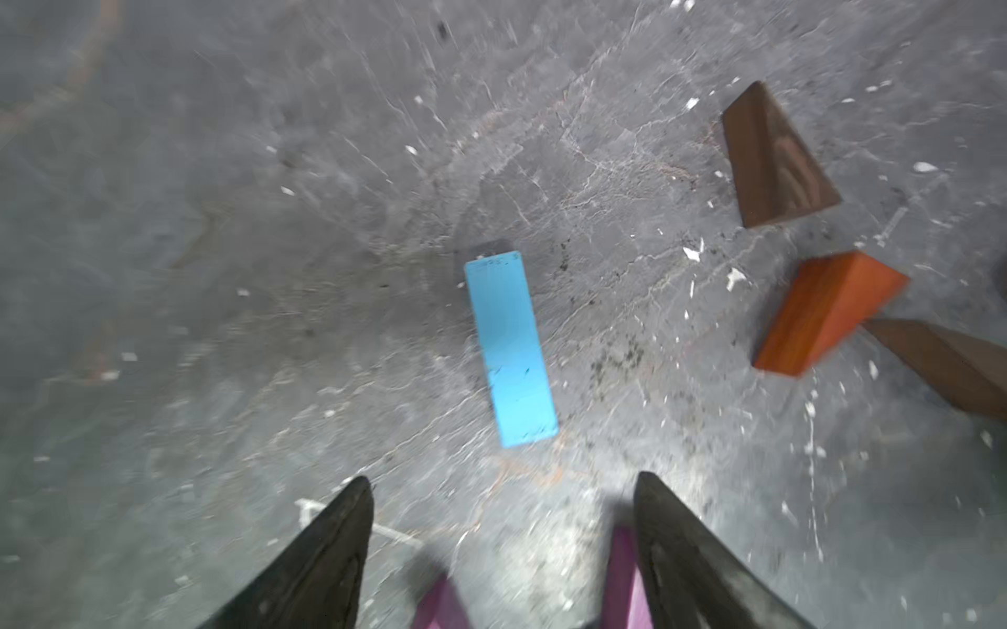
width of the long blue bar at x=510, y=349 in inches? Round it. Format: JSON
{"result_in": 1}
